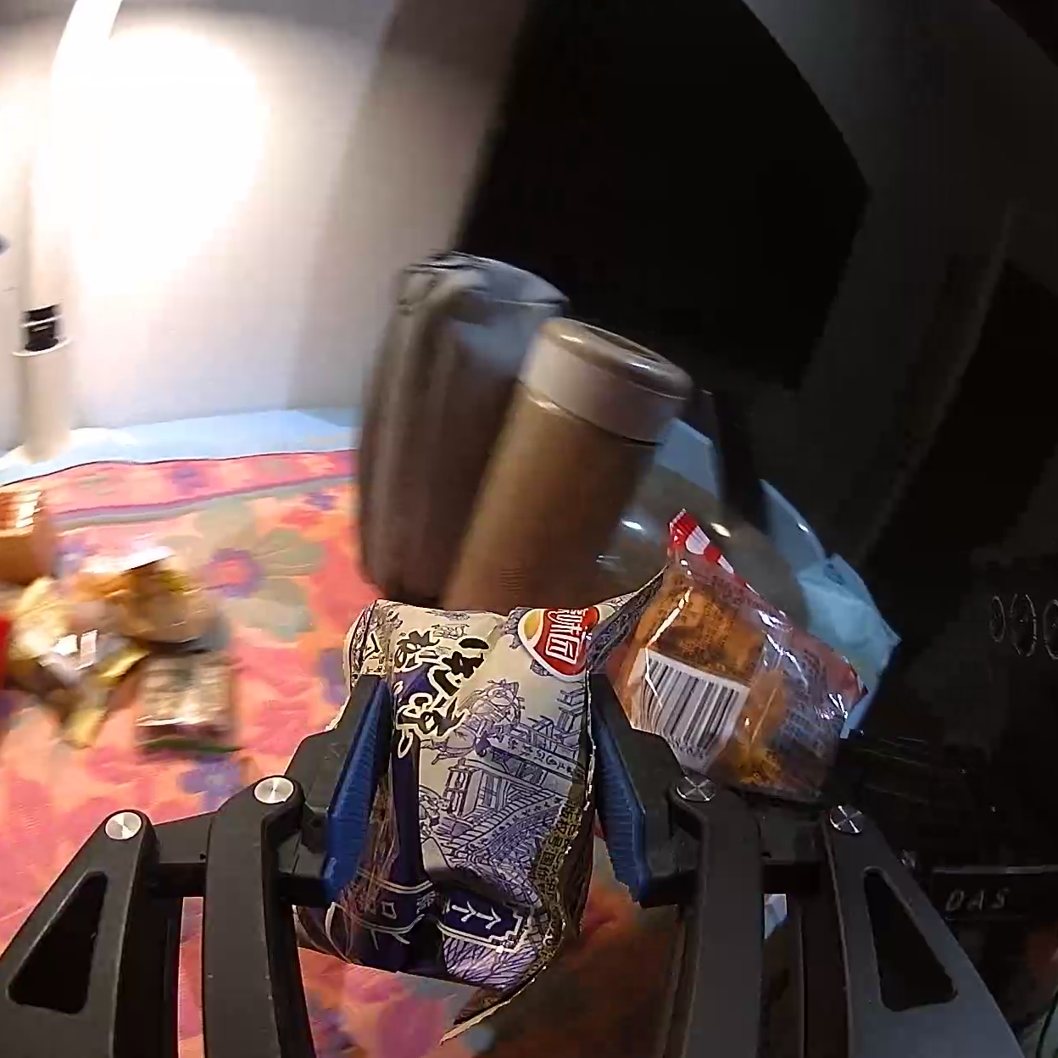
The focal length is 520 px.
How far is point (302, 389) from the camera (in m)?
0.528
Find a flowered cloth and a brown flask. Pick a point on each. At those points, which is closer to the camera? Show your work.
Flowered cloth: at (267, 516), depth ≈ 36.2 cm
Brown flask: at (555, 474), depth ≈ 21.4 cm
Compare the depths: 21.4 < 36.2
Closer: brown flask
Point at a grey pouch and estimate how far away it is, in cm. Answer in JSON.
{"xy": [437, 398], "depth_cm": 23.8}
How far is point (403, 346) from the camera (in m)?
0.229
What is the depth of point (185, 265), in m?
0.370
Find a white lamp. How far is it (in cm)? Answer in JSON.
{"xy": [47, 355], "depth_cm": 27.9}
